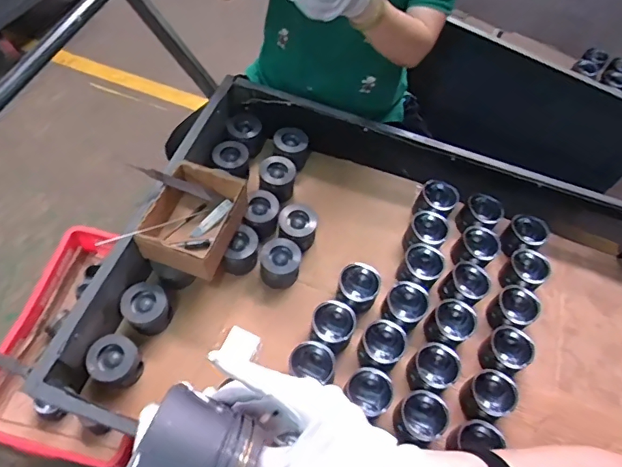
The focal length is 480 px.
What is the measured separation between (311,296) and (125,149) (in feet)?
4.116

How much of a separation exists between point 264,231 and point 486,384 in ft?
1.766

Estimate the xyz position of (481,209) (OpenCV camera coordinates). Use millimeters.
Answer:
(395, -57, 1110)

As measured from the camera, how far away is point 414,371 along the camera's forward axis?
2.962ft

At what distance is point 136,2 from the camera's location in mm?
970

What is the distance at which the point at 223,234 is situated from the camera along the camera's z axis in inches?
35.77

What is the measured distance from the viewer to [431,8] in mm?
926

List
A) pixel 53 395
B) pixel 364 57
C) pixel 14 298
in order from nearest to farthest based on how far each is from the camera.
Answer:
pixel 53 395
pixel 364 57
pixel 14 298

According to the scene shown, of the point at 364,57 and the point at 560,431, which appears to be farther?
the point at 364,57

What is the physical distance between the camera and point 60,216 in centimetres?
161.6

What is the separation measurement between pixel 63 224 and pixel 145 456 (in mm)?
1501

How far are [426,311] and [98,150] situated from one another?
153.8 cm

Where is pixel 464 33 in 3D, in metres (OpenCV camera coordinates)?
(0.398, -0.517, 1.240)

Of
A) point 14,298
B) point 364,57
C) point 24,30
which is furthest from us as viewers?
point 24,30

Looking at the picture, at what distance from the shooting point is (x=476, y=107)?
60.18 inches

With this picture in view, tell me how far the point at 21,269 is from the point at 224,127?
0.899 meters

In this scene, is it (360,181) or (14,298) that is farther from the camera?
(14,298)

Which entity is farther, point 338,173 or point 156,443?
point 338,173

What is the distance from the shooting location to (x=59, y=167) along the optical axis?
73.40 inches

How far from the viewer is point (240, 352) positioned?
37.03 inches

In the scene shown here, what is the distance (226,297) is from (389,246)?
39.3 centimetres

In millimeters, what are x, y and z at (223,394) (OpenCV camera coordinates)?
(-66, 121, 360)

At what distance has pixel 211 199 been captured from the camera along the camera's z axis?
0.993 meters
